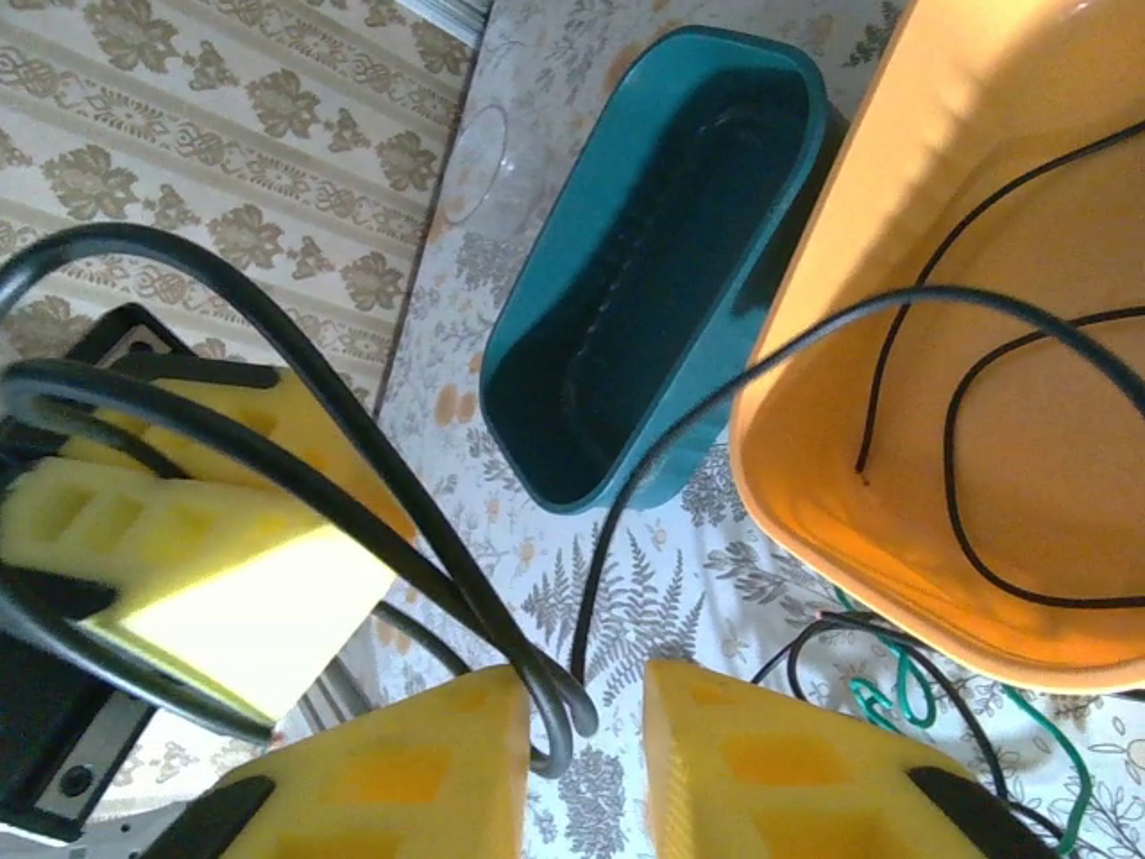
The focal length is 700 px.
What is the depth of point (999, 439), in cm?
25.6
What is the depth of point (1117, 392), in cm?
23.0
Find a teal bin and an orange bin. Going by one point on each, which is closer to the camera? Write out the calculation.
Teal bin: pixel (636, 287), depth ≈ 43.7 cm
Orange bin: pixel (1076, 217), depth ≈ 25.0 cm
Comparison: 25.0 < 43.7
Answer: orange bin
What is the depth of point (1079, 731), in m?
0.222
